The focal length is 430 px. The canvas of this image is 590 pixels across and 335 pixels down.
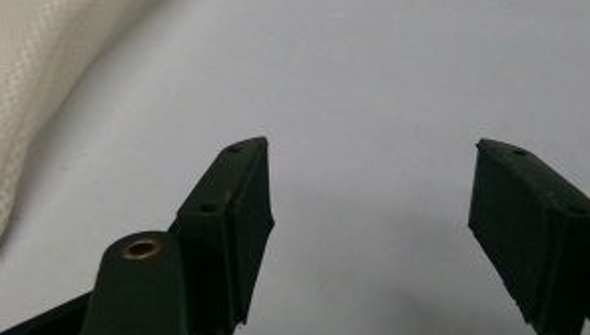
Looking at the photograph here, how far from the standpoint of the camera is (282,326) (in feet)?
0.44

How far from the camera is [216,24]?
23.5 cm

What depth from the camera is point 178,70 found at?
218 millimetres

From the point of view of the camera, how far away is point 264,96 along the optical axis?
7.66 inches

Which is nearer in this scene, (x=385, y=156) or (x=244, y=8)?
(x=385, y=156)

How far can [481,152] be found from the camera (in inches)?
3.62

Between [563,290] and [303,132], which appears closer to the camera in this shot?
[563,290]

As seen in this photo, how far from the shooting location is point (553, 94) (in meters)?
0.16

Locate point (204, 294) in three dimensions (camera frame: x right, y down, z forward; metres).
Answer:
(-0.015, 0.021, 0.074)

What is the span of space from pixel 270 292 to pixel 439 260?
0.05 meters

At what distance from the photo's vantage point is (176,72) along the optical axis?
0.714 ft

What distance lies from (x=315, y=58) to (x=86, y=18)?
0.12 m

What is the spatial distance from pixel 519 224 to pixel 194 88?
0.537 feet

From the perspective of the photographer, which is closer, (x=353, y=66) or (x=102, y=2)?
(x=353, y=66)

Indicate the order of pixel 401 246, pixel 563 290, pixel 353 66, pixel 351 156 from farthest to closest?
pixel 353 66, pixel 351 156, pixel 401 246, pixel 563 290

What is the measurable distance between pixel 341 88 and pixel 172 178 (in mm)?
79

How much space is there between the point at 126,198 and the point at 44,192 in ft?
0.13

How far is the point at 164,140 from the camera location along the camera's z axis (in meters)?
0.19

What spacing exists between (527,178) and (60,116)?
209mm

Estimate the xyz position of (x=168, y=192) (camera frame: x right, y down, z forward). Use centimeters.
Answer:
(-4.8, 1.0, 17.3)

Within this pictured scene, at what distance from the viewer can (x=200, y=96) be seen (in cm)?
20.3

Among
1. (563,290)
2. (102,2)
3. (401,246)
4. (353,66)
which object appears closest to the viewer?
(563,290)

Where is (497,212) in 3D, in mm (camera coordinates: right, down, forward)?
(42, 9, 86)
